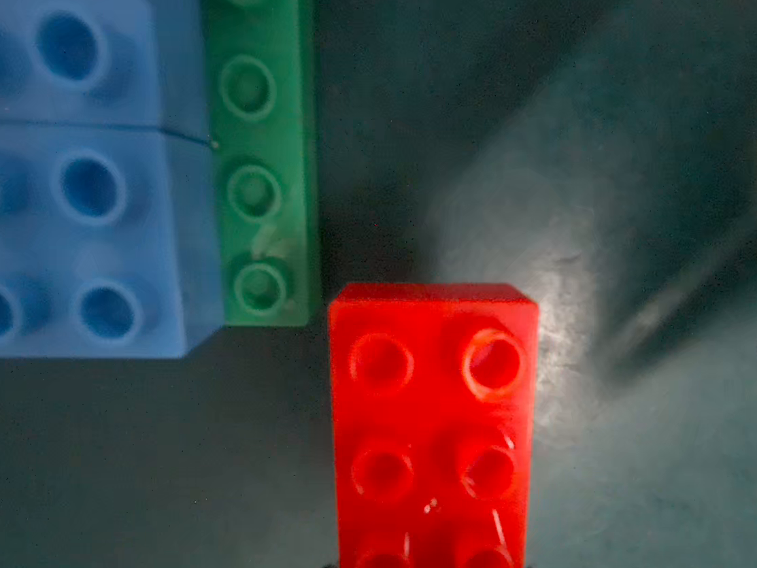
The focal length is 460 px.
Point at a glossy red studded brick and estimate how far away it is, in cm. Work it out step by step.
Location: (429, 439)
Opposite edges: (336, 485), (529, 485)
Apparent size = 529 - 336 = 193 px
True size ≈ 3.6 cm
Distance = focal length * true size / apparent size = 460 * 3.6 / 193 = 8.6 cm
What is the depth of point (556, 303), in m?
0.115
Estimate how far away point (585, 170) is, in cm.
10.7
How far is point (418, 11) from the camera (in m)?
0.095
